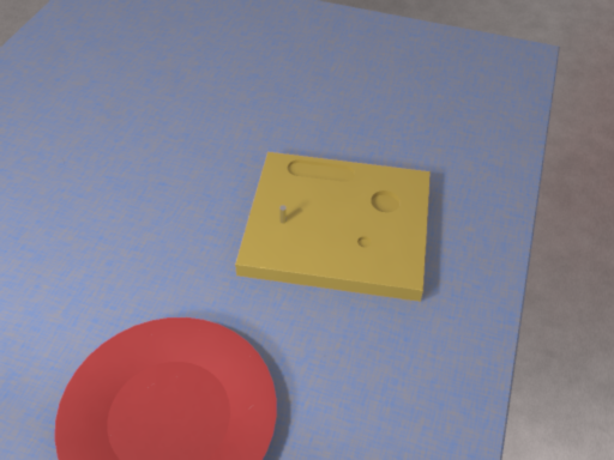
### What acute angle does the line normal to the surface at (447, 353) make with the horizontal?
90°

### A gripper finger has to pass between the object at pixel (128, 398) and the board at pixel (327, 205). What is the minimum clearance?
63 millimetres

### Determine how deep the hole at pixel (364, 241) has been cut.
4 millimetres

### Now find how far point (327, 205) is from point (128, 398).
266 millimetres

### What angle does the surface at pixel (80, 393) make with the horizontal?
13°

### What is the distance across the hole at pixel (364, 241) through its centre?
14 millimetres

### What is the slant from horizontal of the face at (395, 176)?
0°

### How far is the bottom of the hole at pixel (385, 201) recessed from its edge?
7 millimetres

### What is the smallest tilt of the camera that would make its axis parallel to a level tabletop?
50°

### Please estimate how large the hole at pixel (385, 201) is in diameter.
30 millimetres

